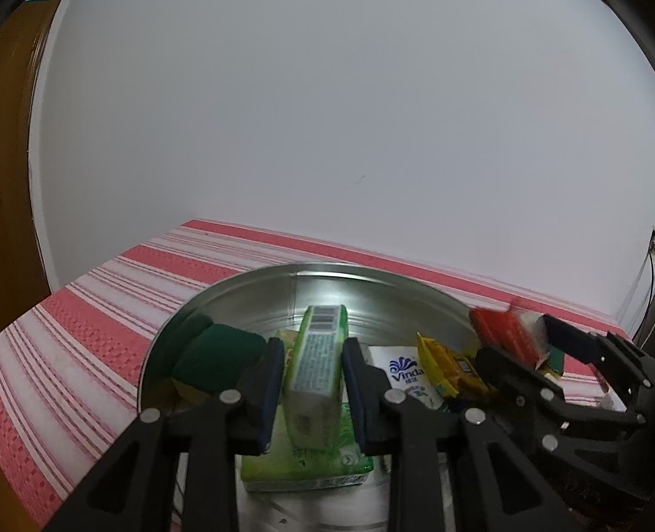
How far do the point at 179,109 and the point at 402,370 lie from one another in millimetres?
675

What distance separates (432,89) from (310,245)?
1.260ft

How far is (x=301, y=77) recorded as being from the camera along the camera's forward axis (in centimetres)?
41.9

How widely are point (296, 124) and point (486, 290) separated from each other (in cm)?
47.9

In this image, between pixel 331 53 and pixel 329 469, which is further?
pixel 331 53

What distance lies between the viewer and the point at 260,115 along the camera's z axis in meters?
0.468

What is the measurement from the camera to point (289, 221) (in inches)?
21.84

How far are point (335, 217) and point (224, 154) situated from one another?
0.908ft

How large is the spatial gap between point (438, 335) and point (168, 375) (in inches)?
9.30

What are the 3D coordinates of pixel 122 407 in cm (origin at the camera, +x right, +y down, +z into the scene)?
(-17.5, 11.9, 15.8)

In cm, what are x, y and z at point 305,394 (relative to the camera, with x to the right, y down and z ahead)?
(-0.8, 5.0, 9.8)

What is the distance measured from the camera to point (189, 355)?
17.4 cm

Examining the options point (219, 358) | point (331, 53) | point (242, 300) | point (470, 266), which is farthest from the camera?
point (470, 266)

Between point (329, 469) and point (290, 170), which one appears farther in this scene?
point (290, 170)

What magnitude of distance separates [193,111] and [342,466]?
2.193 ft

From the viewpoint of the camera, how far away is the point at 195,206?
1.925 feet

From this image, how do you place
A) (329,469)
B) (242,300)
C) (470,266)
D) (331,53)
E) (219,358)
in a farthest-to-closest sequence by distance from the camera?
(470,266) > (331,53) > (242,300) > (219,358) > (329,469)

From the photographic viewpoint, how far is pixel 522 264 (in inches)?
18.73

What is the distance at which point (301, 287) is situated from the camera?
0.270 meters

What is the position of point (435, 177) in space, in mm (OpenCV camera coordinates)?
(198, -163, 451)

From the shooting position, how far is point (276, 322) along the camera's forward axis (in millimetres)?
260

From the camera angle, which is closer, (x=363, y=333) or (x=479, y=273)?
(x=363, y=333)

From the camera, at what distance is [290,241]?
0.537 meters
